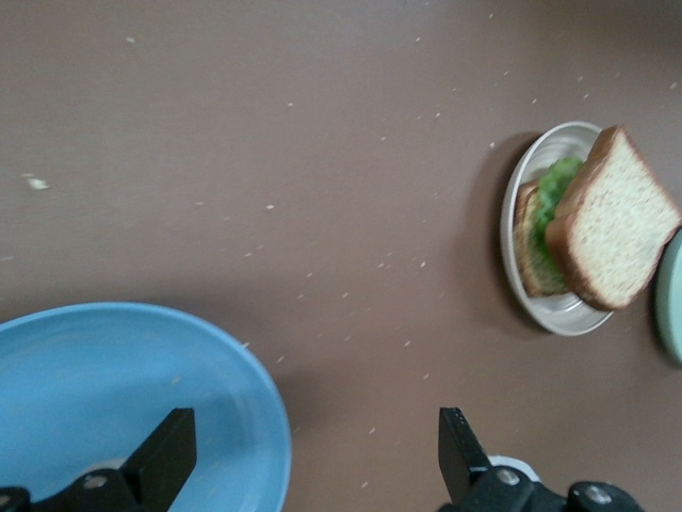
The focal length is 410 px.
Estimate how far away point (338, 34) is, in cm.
28.8
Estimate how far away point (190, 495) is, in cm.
24.5
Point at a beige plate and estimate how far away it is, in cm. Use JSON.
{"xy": [565, 315], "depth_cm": 39.7}
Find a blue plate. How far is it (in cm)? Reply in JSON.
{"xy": [93, 373], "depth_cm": 22.0}
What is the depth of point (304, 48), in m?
0.28
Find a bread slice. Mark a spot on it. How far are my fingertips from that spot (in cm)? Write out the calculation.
Where the fingertips would meet: pixel (318, 416), depth: about 16.4 cm
Bread slice: pixel (616, 219), depth: about 34.5 cm
Ahead = object depth - fingertip depth = 34.5 - 16.4 = 18.1 cm
Right of the fingertips: about 23.9 cm
Down from the fingertips: about -9.7 cm
Straight-line distance = sqrt(ahead^2 + right^2 + down^2) = sqrt(18.1^2 + 23.9^2 + (-9.7)^2) = 31.5 cm
